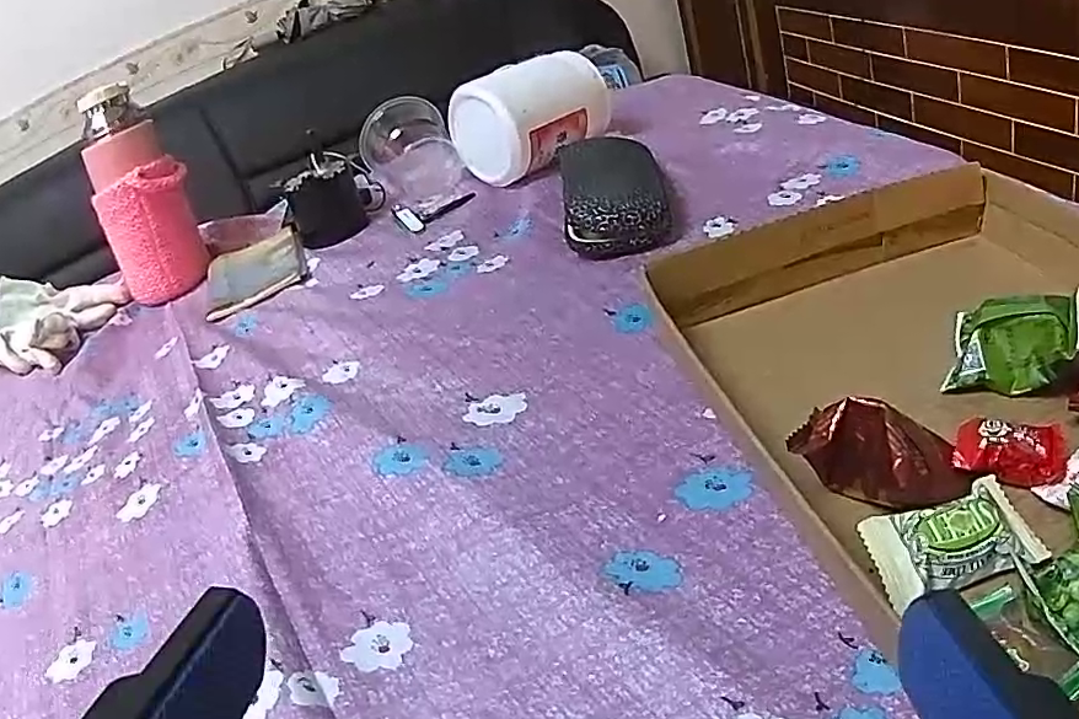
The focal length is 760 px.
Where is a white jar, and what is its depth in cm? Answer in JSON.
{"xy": [515, 113], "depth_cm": 52.9}
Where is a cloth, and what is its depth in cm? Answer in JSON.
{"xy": [37, 330], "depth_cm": 49.9}
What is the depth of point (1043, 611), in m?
0.165
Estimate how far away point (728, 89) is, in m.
0.658
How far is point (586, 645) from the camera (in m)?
0.221
